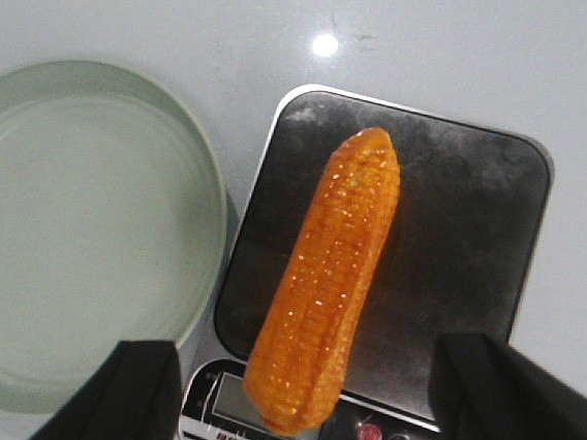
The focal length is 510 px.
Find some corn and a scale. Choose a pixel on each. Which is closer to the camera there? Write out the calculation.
Corn: pixel (298, 362), depth ≈ 20.5 cm
Scale: pixel (454, 263), depth ≈ 24.4 cm
Comparison: 20.5 < 24.4
Closer to the camera: corn
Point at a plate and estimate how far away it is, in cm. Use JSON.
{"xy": [95, 193], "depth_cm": 30.0}
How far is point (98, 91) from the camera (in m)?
0.302
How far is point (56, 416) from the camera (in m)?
0.084
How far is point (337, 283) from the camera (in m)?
0.210
